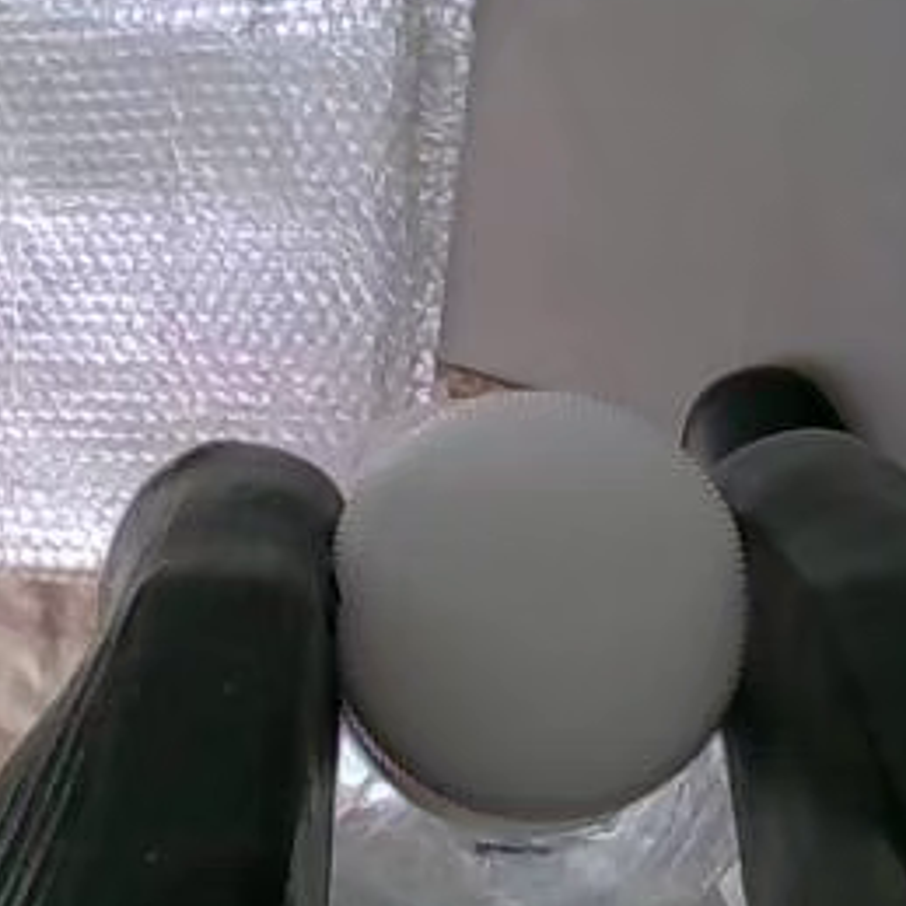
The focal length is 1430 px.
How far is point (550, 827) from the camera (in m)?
0.09
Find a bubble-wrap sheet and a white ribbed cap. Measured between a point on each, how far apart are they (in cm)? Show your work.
Bubble-wrap sheet: pixel (120, 194), depth ≈ 63.7 cm
White ribbed cap: pixel (540, 571), depth ≈ 8.6 cm
Difference across the image ≈ 18.9 cm
Depth difference = 63.7 − 8.6 = 55.1 cm
Total distance = √(difference across the image² + depth difference²) = √(18.9² + 55.1²) = 58.3 cm
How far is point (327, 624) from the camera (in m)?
0.08
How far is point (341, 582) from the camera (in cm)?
8.7
